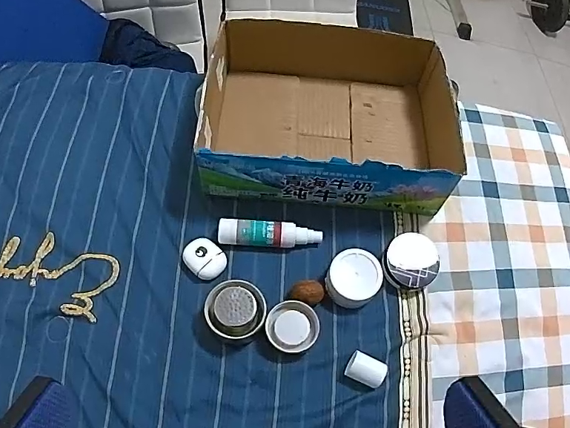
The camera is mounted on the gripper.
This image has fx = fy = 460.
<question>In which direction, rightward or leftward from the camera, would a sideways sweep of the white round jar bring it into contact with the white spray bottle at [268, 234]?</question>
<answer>leftward</answer>
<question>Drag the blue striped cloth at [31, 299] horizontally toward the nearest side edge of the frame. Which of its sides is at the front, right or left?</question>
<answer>left</answer>
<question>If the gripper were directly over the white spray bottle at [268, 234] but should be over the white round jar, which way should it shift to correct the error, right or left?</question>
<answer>right</answer>
